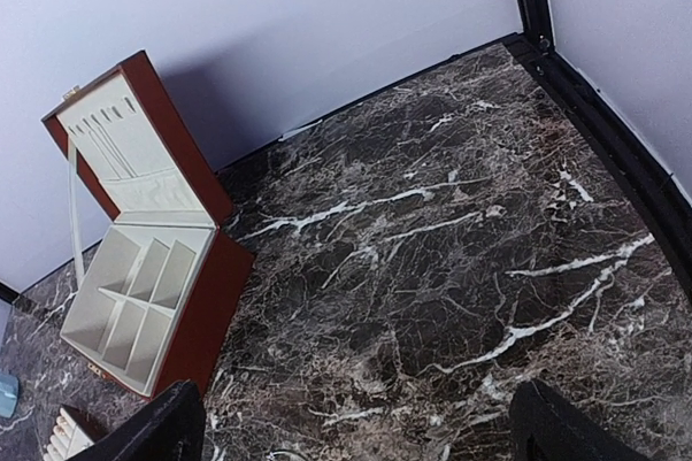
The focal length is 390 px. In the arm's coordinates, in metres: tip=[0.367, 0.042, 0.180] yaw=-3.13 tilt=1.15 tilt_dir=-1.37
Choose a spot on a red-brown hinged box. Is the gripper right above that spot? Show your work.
Red-brown hinged box: at (153, 307)
Spot straight below the gripper: (466, 439)
Offset right in the image ~ -0.292 m
Offset up in the image ~ 0.127 m
Image right, in the arm's axes = (cos(yaw), sin(yaw)) = (cos(-3.13), sin(-3.13)) = (-1.000, -0.012)
Image up, in the arm's axes = (-sin(yaw), cos(yaw)) = (0.012, -1.000)
Move = offset right * image right + offset up * image up = -0.292 * (-1.000, -0.012) + 0.127 * (0.012, -1.000) = (0.294, -0.123) m
New position = tip + move = (0.367, 0.042) + (0.294, -0.123) = (0.661, -0.081) m
Length of the move = sqrt(0.294**2 + (-0.123)**2) = 0.319 m
Lined up (within 0.02 m)? 0.319 >= 0.02, so no
